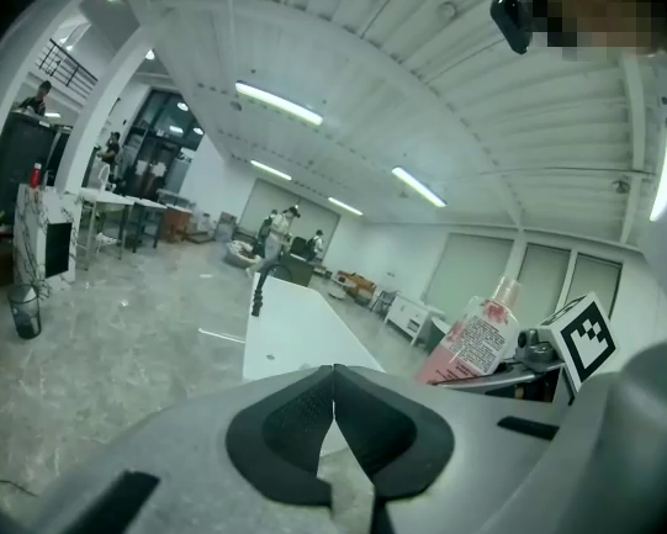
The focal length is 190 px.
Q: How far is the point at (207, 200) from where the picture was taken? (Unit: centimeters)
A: 562.1 cm from the camera.
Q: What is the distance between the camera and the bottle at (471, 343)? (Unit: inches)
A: That's 6.0 in.
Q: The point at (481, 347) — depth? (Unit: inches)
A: It's roughly 5.7 in from the lens.
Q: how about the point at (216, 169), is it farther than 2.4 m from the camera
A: Yep.
